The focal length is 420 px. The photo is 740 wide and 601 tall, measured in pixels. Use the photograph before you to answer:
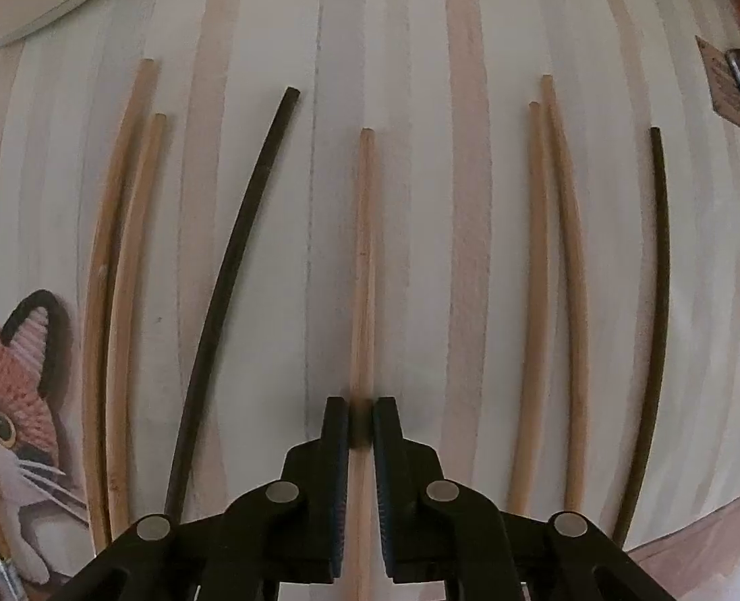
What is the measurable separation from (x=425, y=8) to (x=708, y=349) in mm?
189

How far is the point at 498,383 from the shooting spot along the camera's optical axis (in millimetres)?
132

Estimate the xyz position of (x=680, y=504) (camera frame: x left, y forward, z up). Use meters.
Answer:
(-0.160, 0.152, -0.104)

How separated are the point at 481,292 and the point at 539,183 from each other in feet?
0.138

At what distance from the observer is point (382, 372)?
12.8 cm

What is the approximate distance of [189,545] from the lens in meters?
0.060

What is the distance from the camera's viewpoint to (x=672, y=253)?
0.466 feet

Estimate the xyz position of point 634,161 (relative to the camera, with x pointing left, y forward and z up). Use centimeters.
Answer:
(-10.6, 13.8, 5.6)

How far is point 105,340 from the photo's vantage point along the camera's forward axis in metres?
0.126

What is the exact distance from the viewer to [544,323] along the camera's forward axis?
0.423ft

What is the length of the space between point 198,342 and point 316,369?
39mm

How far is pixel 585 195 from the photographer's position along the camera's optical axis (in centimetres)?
13.3

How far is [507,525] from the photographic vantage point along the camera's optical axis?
6.9 cm

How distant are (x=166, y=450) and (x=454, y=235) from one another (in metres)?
0.119

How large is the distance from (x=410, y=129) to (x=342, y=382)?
83mm

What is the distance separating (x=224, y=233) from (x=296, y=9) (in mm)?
85

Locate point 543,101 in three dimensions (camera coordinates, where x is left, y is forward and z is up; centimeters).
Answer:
(-6.3, 13.1, 7.2)

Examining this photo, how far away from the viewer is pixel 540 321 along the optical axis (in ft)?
0.423
